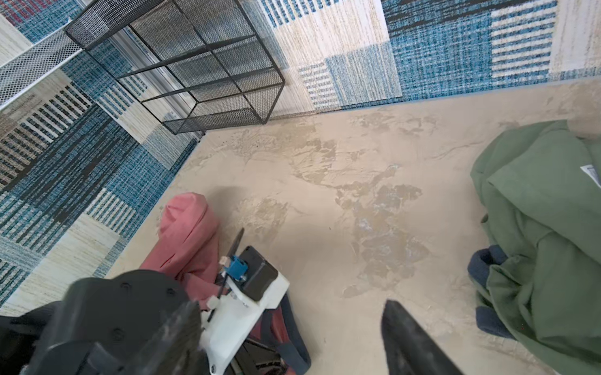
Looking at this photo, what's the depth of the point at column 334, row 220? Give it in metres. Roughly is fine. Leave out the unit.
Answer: 0.43
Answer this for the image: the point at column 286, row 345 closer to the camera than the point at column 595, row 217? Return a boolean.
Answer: false
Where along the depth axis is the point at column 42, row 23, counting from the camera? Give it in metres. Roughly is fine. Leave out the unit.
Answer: 0.56
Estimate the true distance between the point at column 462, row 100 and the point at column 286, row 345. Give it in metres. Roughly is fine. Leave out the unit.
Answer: 0.43
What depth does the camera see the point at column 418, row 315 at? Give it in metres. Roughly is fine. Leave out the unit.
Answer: 0.31
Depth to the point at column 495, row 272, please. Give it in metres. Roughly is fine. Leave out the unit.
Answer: 0.25
